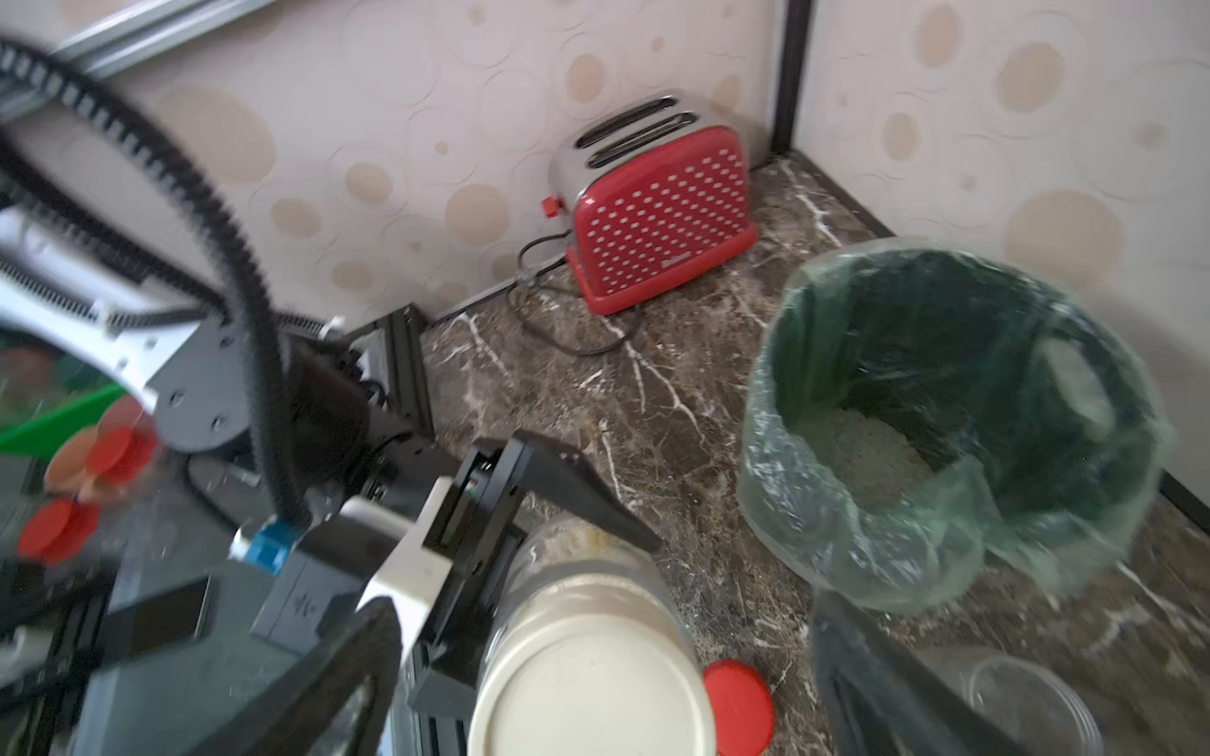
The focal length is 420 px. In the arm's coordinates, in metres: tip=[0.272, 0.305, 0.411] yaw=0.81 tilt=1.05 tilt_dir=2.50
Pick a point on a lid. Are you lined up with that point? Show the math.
Lid: at (590, 686)
Where the gripper would land if lowered straight down: (636, 633)
Error right in the image ≈ -0.017 m
Error up in the image ≈ -0.014 m
Image right, in the arm's axes = (cos(yaw), sin(yaw)) = (cos(0.81), sin(0.81)) = (0.689, 0.724)
Image up, in the arm's axes = (-sin(yaw), cos(yaw)) = (-0.724, 0.689)
Move = error right × image right + error up × image up = -0.017 × (0.689, 0.724) + (-0.014) × (-0.724, 0.689) = (-0.002, -0.022) m
Goal = tip + move = (0.272, 0.305) + (-0.002, -0.022) = (0.270, 0.283) m
Distance to move = √((-0.002)² + (-0.022)²) = 0.022 m
Lined up (within 0.02 m)? 0.022 ≥ 0.02, so no
